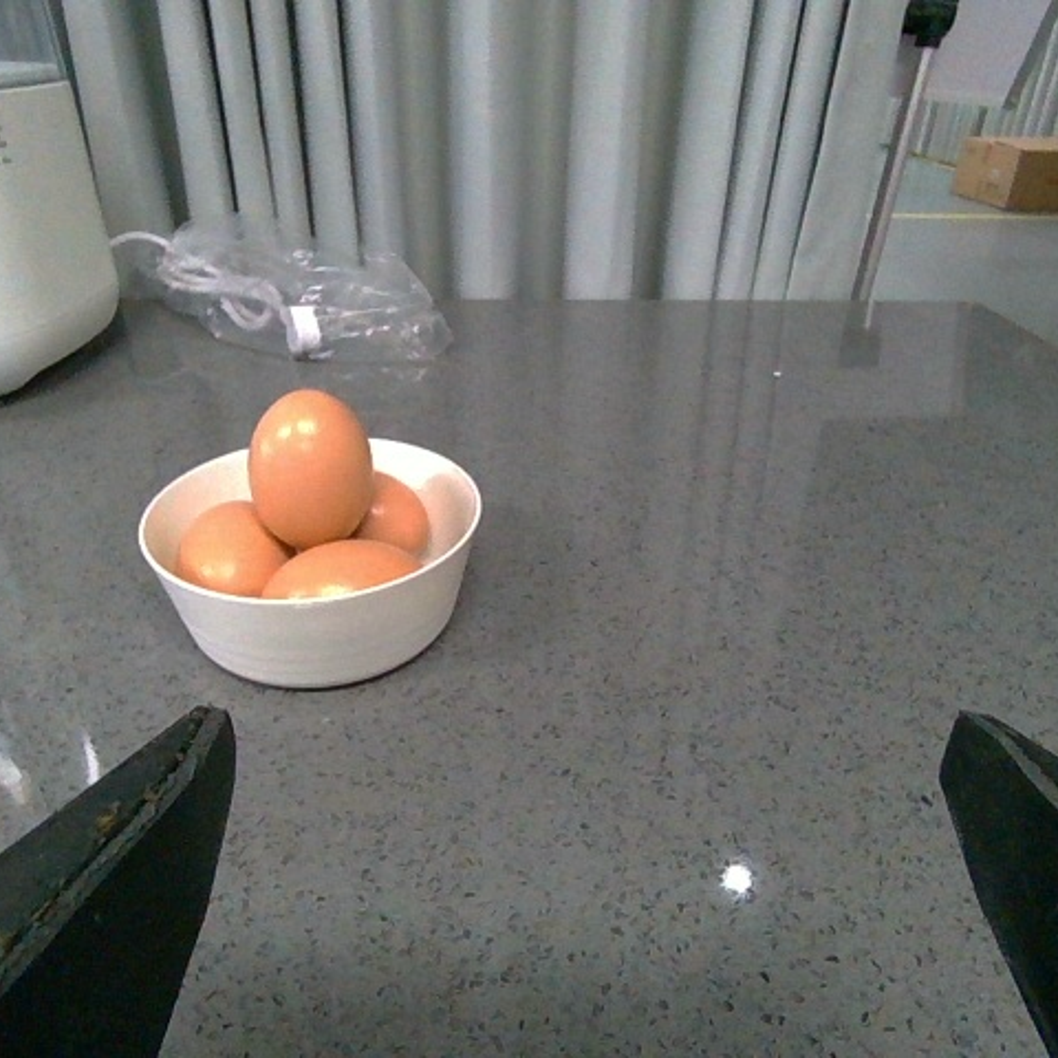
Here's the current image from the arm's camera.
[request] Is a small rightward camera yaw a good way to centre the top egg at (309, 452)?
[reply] No
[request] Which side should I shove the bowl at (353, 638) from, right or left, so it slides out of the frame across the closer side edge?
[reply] Right
